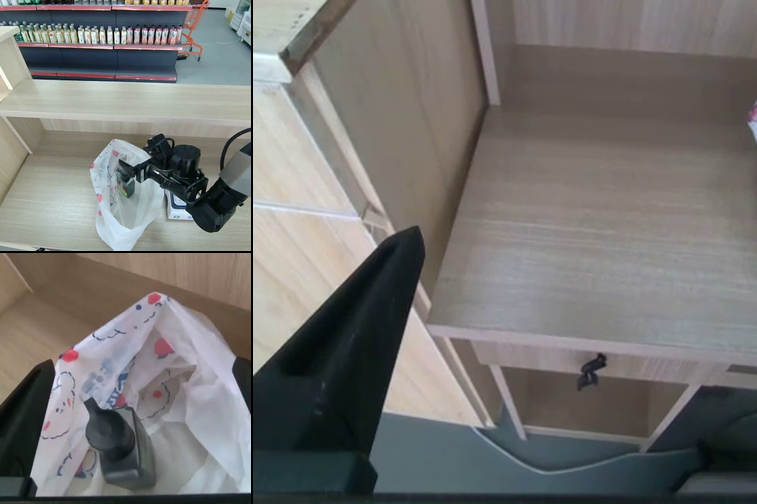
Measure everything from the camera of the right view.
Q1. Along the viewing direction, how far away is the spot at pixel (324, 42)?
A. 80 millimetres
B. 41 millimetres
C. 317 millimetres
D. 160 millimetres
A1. C

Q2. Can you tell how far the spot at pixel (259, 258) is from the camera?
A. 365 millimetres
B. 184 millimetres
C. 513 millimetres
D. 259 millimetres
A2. C

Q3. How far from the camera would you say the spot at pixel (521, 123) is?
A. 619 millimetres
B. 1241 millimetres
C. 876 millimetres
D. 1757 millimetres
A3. A

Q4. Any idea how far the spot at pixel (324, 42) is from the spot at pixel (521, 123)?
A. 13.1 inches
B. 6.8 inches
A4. A

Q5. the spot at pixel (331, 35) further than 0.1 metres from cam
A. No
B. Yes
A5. B

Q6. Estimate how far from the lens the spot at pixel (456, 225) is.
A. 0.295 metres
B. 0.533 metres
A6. B

